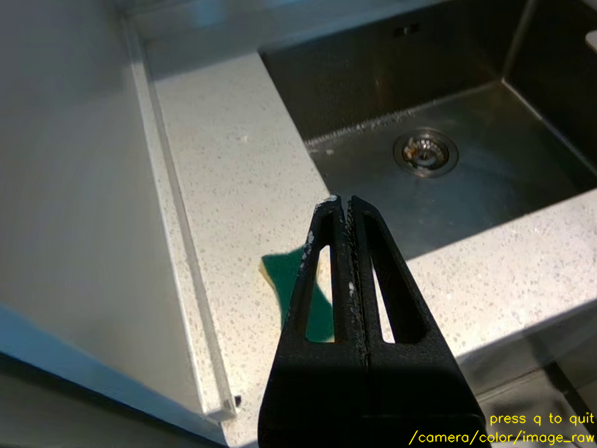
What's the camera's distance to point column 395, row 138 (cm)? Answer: That's 79 cm.
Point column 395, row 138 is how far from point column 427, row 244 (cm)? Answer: About 23 cm.
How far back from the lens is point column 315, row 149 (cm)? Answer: 78 cm, roughly.
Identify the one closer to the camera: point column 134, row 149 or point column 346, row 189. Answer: Point column 134, row 149 is closest.
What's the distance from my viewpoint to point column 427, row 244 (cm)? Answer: 67 cm or so.
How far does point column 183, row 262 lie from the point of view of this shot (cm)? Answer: Approximately 37 cm.
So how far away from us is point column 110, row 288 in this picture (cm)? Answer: Depth: 21 cm.
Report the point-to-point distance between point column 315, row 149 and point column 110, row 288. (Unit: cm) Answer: About 60 cm apart.
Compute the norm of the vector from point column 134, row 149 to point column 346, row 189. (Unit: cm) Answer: It's about 42 cm.
